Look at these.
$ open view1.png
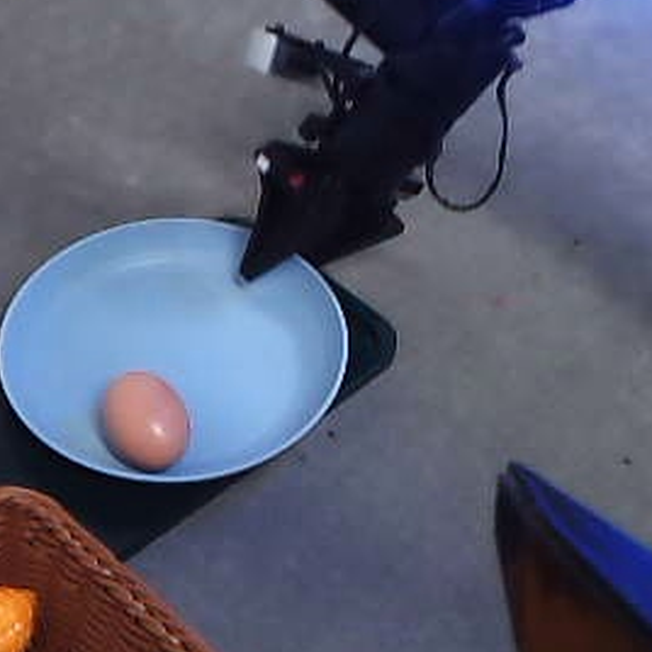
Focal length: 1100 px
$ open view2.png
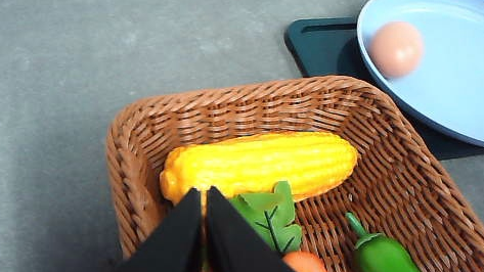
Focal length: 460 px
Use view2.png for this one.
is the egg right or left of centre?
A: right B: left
A
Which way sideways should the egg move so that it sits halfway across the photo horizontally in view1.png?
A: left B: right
B
